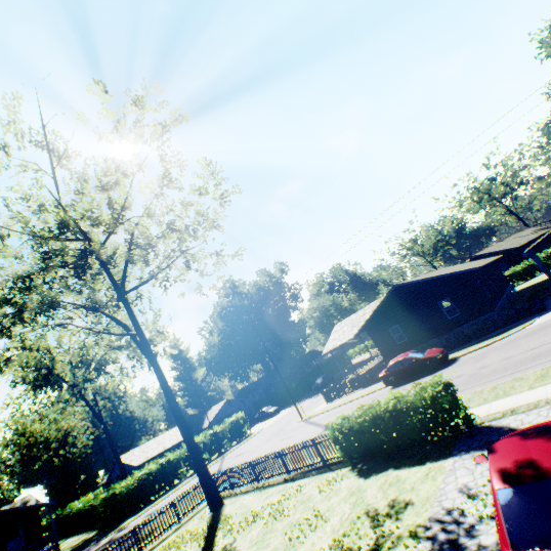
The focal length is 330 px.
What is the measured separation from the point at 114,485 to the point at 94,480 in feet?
168

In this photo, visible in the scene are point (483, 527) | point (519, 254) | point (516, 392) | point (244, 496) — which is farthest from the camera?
point (519, 254)

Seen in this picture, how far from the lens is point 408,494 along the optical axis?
936cm

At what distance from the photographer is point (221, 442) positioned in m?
40.1

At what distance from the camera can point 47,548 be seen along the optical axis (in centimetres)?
3019

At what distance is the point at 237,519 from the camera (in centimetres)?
1443

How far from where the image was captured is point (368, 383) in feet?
100

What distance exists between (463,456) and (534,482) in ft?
19.7

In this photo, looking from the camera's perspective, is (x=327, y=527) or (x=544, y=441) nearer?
(x=544, y=441)

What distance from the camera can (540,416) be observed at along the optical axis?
32.2ft

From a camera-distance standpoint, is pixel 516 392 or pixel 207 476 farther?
pixel 207 476

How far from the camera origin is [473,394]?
14.0 metres

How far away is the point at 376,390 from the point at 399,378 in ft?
9.97

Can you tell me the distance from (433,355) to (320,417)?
1120cm

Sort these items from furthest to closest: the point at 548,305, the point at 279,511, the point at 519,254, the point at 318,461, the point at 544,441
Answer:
the point at 519,254 > the point at 548,305 > the point at 318,461 > the point at 279,511 > the point at 544,441

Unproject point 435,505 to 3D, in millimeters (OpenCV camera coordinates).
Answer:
(3873, 5607, 8218)

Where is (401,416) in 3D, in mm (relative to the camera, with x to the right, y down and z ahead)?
(4475, 5039, 11989)

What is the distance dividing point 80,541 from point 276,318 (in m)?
48.5

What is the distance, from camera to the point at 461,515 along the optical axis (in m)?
7.40

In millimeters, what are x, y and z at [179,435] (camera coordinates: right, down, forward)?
(-15802, 26198, 52713)

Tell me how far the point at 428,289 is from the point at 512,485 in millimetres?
26415

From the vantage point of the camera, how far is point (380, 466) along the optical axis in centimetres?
1211
